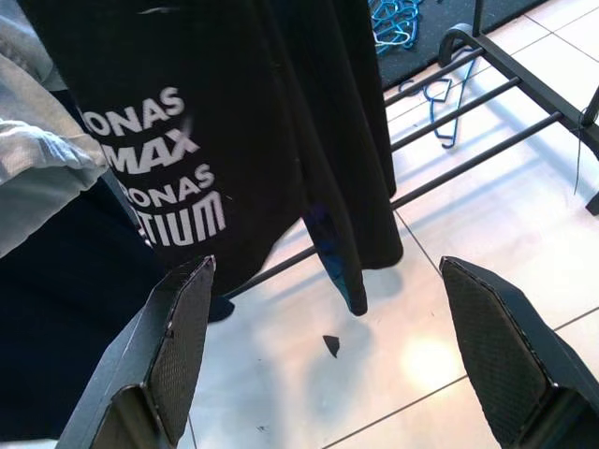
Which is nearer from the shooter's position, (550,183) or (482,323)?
(482,323)

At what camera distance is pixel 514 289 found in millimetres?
85

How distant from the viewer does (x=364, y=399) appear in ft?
2.173

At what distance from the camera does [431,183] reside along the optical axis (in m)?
0.817

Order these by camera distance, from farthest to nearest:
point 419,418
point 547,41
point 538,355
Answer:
point 547,41 → point 419,418 → point 538,355

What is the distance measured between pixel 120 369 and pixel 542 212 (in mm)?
812

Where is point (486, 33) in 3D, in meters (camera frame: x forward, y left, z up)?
(1.038, -0.509, 0.512)

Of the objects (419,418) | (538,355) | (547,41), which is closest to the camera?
(538,355)

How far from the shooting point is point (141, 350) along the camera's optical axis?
0.070m

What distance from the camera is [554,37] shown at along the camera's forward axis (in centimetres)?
92.5

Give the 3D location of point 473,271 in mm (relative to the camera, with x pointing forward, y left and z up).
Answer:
(95, -43, -13)

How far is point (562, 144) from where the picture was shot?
760mm

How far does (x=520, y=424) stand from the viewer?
7.3cm

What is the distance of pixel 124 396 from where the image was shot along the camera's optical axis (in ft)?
0.208

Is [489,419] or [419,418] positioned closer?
[489,419]

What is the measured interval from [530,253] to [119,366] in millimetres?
764

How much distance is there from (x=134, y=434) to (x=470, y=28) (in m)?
1.195

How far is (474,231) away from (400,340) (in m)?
0.258

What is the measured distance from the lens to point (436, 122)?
875 millimetres

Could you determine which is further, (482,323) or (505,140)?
(505,140)

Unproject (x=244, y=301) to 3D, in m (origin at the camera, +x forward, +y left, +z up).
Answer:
(0.831, 0.124, -0.182)

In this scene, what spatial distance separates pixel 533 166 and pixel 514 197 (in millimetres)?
82

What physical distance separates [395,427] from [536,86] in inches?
29.98
